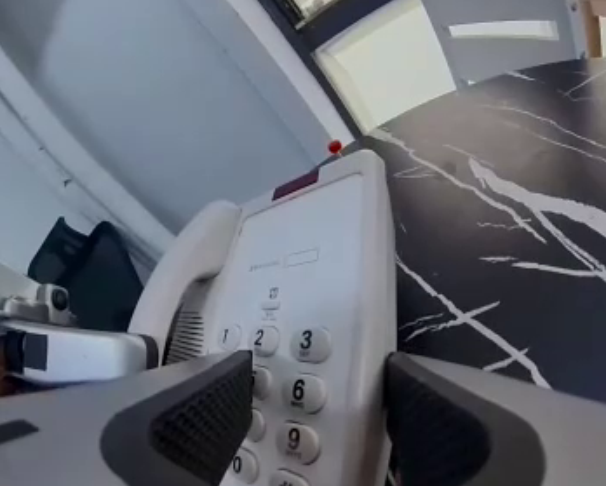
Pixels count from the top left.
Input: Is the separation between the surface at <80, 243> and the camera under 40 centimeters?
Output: no
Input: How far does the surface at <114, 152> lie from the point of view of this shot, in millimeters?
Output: roughly 845 millimeters
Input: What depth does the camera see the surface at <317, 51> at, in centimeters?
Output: roughly 77.6 centimeters
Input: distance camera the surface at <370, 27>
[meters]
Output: roughly 0.704 meters
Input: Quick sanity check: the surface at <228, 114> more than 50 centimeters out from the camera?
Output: yes
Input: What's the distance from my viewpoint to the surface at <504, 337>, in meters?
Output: roughly 0.105 meters
